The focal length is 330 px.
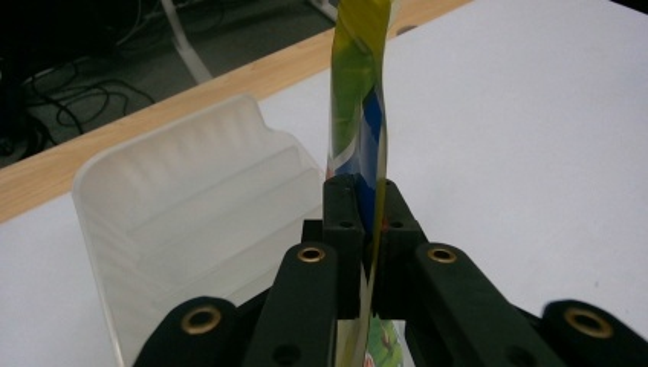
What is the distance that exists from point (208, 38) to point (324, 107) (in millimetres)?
1483

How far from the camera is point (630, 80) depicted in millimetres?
366

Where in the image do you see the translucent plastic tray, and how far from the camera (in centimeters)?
[190, 207], 23.7 centimeters

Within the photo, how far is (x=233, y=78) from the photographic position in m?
0.417

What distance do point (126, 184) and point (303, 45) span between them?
12.75 inches

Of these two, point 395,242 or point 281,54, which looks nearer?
point 395,242

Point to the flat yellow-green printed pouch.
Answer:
(359, 84)

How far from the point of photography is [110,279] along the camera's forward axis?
0.541 feet

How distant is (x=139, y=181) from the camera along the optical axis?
221 millimetres

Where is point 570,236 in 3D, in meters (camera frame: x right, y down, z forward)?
(0.197, 0.042, 0.263)

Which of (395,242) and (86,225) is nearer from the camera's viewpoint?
(395,242)

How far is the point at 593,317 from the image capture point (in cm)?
5.7

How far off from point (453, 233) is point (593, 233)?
0.113 meters

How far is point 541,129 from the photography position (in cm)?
32.9

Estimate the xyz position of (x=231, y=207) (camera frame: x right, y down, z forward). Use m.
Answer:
(-0.068, 0.017, 0.244)

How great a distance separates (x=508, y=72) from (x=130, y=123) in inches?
17.16

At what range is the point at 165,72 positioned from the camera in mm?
1486

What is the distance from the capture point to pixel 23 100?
137.9cm

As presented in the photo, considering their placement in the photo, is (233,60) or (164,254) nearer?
(164,254)
